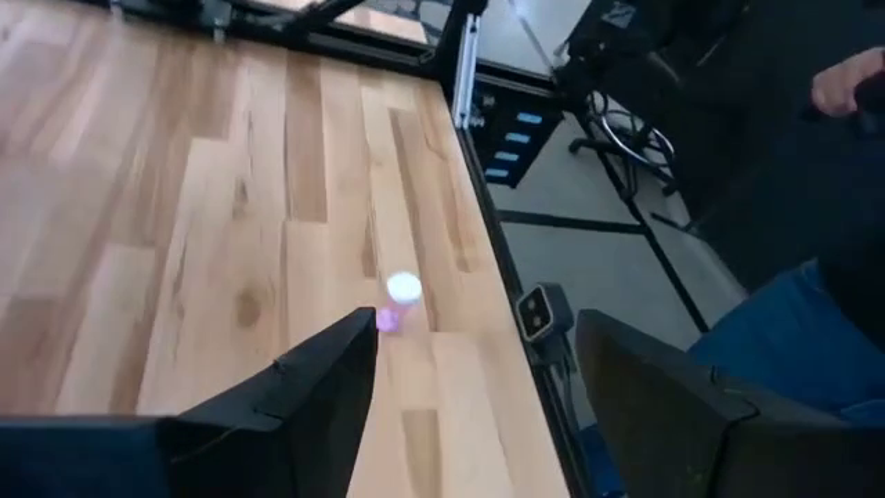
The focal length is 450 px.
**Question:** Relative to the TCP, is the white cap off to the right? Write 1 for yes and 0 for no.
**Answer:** 0

